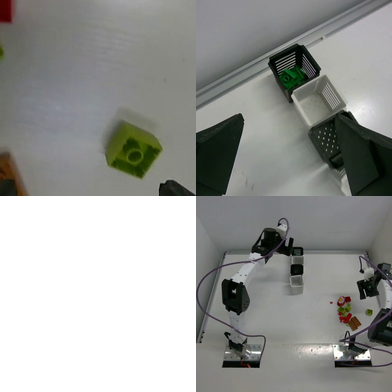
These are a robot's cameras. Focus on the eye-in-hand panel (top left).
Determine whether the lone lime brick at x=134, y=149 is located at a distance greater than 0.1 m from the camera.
Yes
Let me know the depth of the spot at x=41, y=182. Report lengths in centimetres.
Roughly 29.5 cm
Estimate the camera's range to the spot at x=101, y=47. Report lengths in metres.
Roughly 0.258 m
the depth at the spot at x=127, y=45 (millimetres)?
Roughly 260 mm
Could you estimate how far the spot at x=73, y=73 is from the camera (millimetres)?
Roughly 263 mm
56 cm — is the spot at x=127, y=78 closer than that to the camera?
Yes
